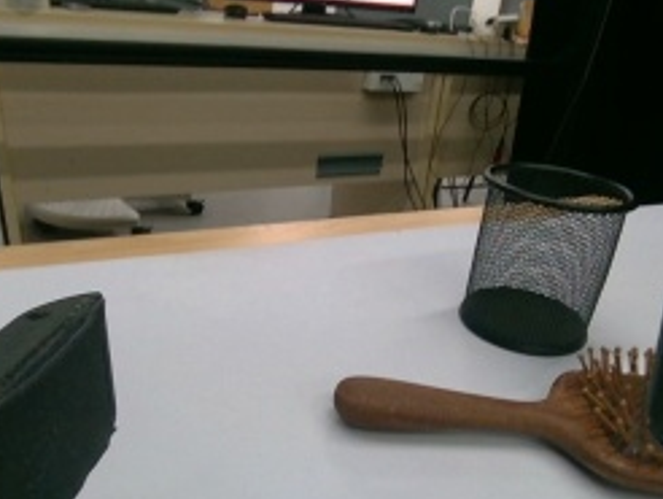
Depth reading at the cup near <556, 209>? About 32.0 cm.
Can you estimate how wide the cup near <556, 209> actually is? About 7.8 cm.
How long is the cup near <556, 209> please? About 12.4 cm.
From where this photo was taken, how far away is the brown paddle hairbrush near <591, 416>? About 27.5 cm.
